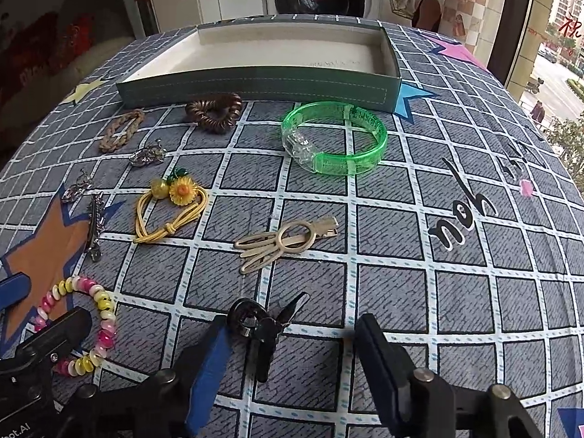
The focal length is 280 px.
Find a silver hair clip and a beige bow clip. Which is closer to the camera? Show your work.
Silver hair clip: pixel (152, 154), depth ≈ 19.2 cm
Beige bow clip: pixel (263, 249), depth ≈ 14.5 cm
Comparison: 14.5 < 19.2
Closer to the camera: beige bow clip
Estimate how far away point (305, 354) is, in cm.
12.0
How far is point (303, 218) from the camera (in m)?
0.16
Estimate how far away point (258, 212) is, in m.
0.16
